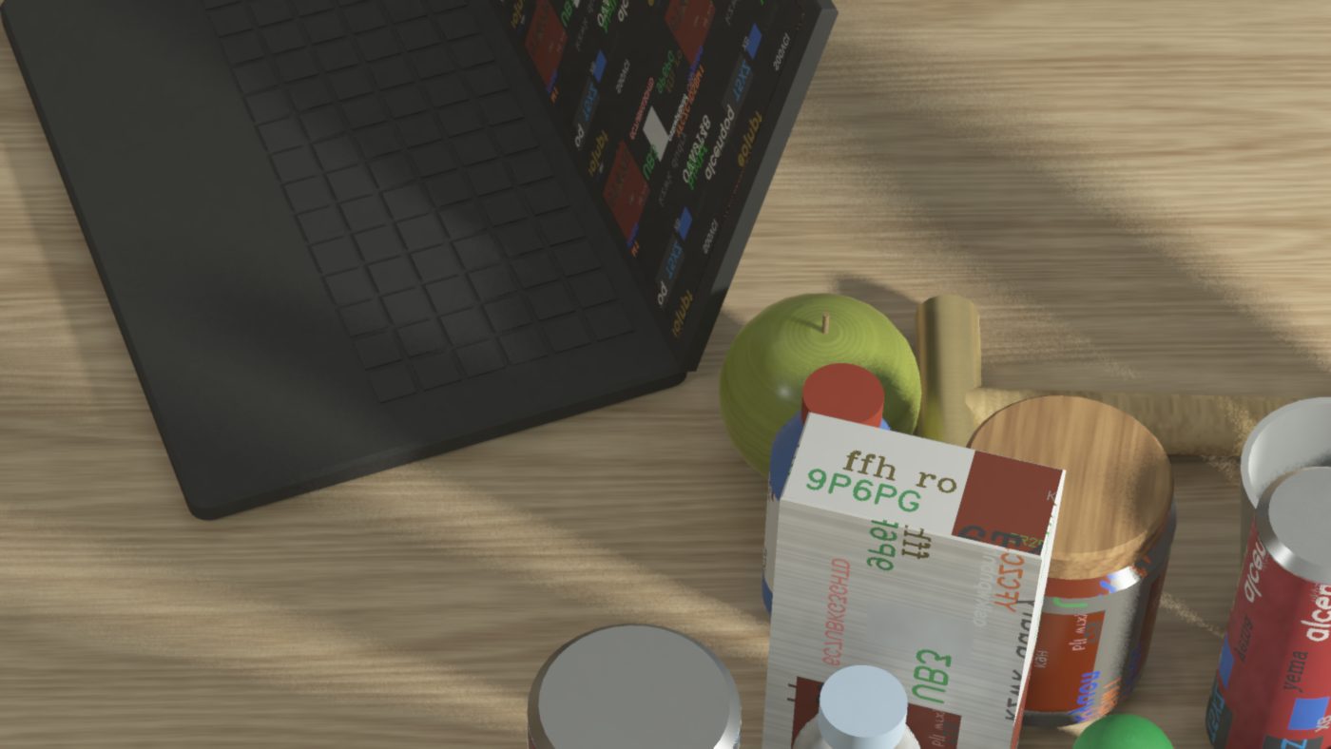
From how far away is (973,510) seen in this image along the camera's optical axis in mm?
1138

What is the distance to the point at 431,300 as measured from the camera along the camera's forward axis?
141.1 centimetres

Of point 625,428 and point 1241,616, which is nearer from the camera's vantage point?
point 1241,616

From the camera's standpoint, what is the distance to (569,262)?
4.676ft

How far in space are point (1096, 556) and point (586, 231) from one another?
0.321 metres

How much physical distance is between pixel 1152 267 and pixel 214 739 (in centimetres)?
45.4

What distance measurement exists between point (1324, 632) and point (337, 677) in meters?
0.376

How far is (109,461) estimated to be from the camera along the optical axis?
1367 mm

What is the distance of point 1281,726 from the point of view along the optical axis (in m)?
1.243

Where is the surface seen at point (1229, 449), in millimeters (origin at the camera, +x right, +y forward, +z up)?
(228, 1365, -30)

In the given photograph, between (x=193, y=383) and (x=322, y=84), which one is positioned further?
(x=322, y=84)

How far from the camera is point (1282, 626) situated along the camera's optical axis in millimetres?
1202

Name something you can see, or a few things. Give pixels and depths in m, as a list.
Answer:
- laptop (407, 209): 1.443 m

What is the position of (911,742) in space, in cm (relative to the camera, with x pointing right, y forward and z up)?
(8.5, 117.4, -12.8)

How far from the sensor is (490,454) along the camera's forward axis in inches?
54.07

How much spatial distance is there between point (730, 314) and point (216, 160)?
9.24 inches

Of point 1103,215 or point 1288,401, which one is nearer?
point 1288,401

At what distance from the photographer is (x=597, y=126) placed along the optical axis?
4.720 ft
